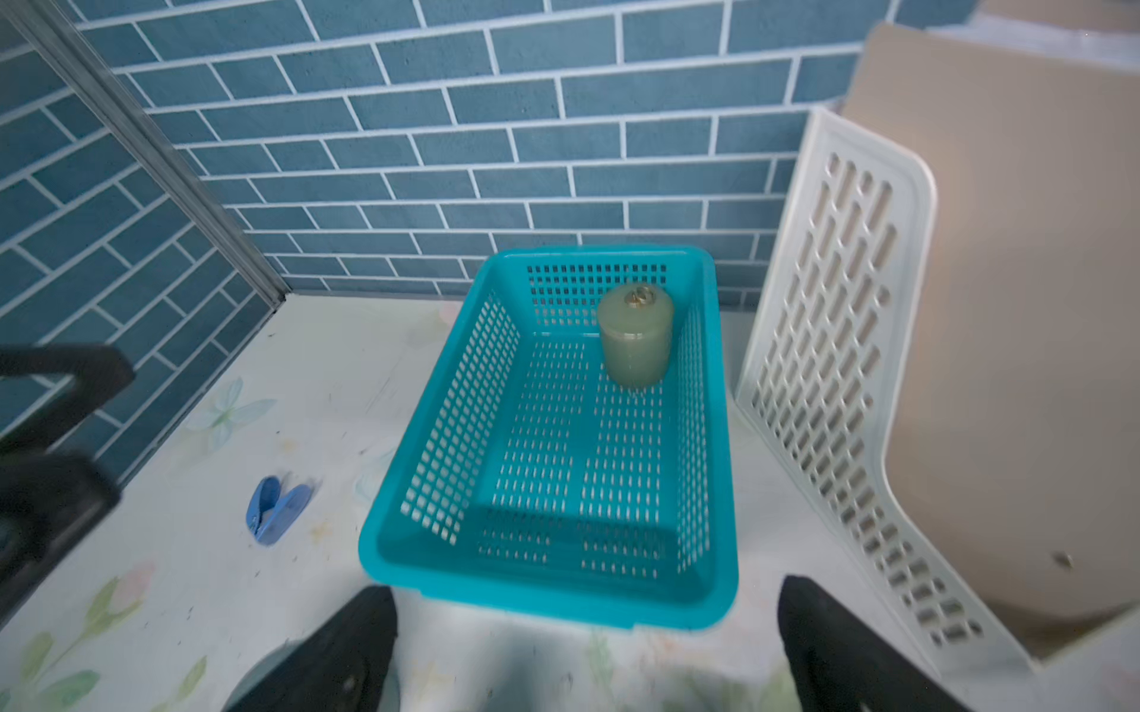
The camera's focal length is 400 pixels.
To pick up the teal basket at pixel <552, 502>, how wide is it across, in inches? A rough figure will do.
Approximately 11 inches.
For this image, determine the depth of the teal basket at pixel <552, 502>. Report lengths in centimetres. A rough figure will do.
41 centimetres from the camera.
